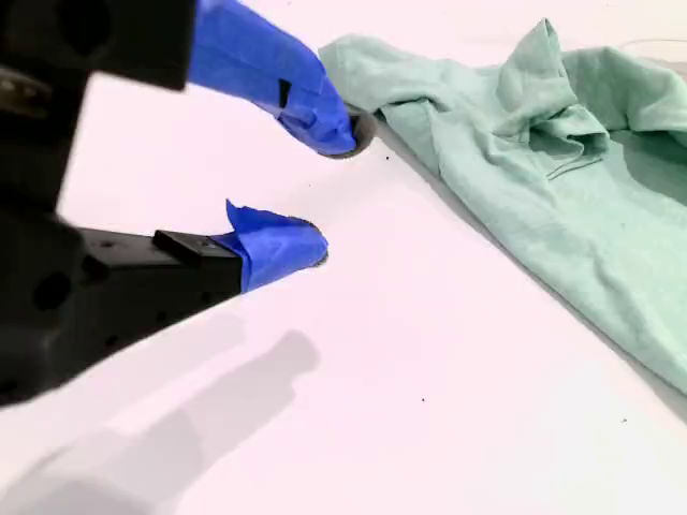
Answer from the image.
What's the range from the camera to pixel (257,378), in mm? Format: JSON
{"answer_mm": 145}
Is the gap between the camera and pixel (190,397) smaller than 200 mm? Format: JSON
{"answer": true}
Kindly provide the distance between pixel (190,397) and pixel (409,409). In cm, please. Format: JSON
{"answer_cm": 7}
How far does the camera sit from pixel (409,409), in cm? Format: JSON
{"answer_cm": 14}
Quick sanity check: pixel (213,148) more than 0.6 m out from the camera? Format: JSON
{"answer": false}
